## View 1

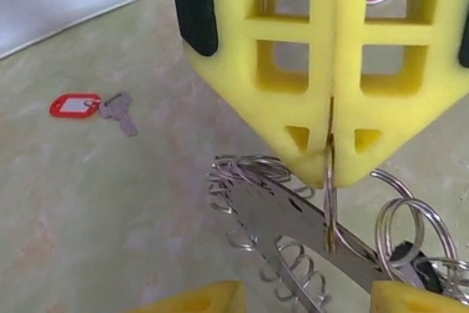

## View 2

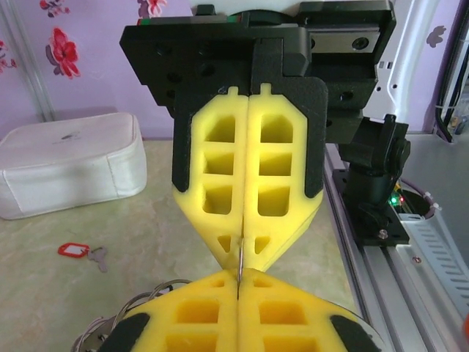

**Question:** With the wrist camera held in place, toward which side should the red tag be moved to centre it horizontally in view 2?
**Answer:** Right.

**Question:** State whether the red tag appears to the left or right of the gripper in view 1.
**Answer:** Left.

